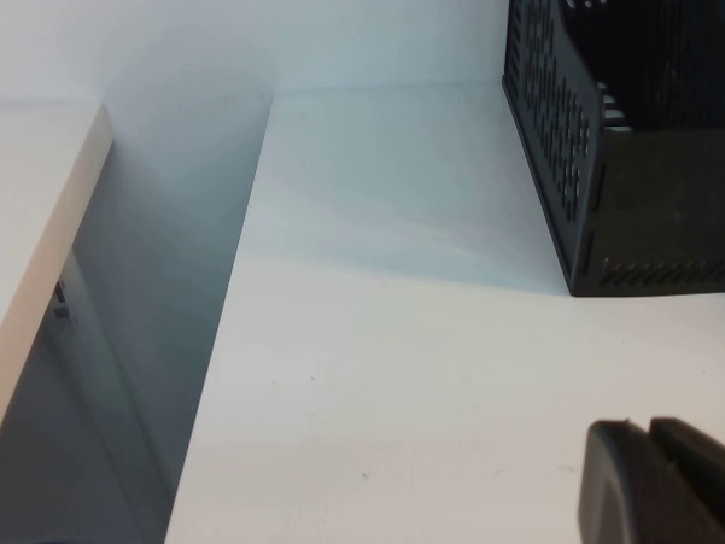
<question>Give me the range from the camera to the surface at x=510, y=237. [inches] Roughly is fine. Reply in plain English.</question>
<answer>The z-distance from the camera to the surface at x=510, y=237 is 16 in.</answer>
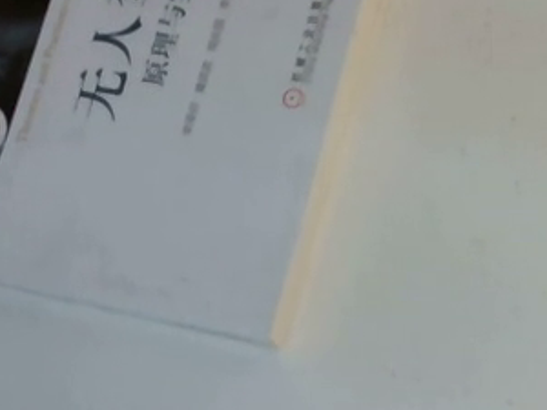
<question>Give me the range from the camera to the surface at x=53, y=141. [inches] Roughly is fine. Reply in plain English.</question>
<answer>The z-distance from the camera to the surface at x=53, y=141 is 14 in.</answer>
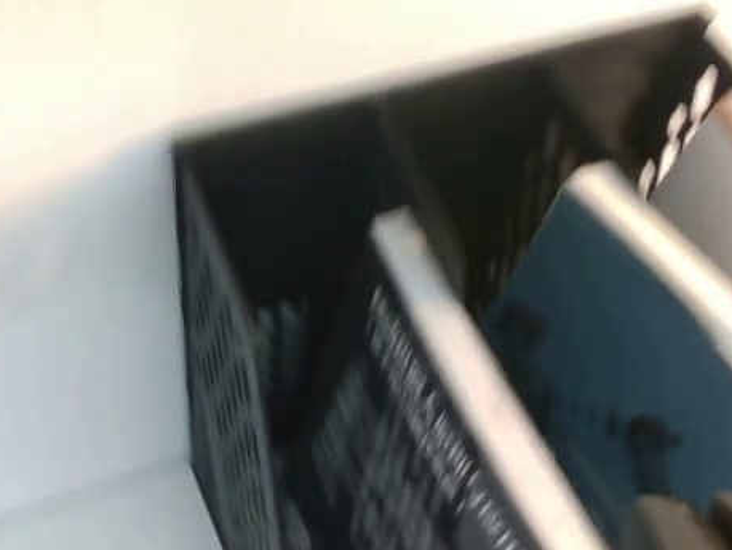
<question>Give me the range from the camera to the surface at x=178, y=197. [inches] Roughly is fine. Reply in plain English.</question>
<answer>The z-distance from the camera to the surface at x=178, y=197 is 15 in.</answer>
